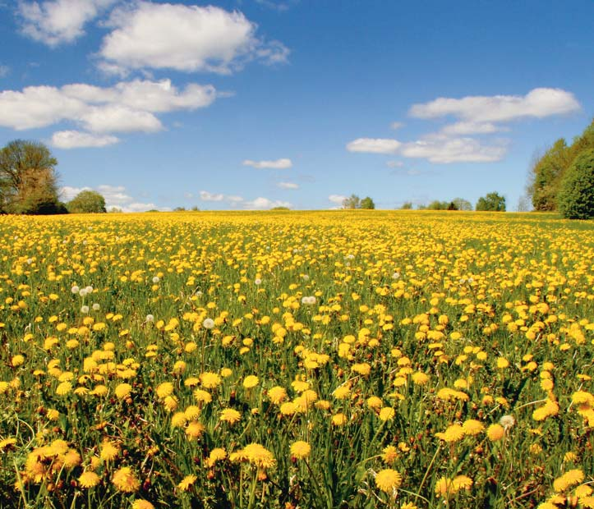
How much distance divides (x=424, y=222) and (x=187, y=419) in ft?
59.0

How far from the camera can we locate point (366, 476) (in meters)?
1.61

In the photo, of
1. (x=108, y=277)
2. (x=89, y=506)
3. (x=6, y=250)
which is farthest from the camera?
(x=6, y=250)

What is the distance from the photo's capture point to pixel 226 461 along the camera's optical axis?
153 centimetres

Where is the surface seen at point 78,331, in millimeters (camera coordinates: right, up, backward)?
(-1468, -516, -2754)

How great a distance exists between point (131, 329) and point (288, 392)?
5.00 feet

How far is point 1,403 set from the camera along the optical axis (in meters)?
2.10

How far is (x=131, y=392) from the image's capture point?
2014mm

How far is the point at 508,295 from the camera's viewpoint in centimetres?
470

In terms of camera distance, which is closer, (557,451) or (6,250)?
(557,451)

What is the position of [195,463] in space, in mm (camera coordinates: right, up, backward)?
(-408, -838, -1643)

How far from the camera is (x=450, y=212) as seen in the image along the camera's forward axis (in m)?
39.6

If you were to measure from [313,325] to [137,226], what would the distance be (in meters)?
10.7

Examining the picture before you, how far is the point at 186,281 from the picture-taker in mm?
5102

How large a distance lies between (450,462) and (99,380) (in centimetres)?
178

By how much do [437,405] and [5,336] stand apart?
3.13 metres

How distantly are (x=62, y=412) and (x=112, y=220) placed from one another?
1773cm

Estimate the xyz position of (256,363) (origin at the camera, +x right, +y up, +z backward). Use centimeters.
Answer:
(-27, -72, -271)

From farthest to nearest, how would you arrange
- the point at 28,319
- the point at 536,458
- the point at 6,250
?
the point at 6,250 → the point at 28,319 → the point at 536,458

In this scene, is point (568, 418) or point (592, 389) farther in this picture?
point (592, 389)

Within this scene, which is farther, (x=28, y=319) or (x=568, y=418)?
(x=28, y=319)

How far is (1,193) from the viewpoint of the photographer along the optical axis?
4072cm

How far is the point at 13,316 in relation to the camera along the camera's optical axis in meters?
3.54
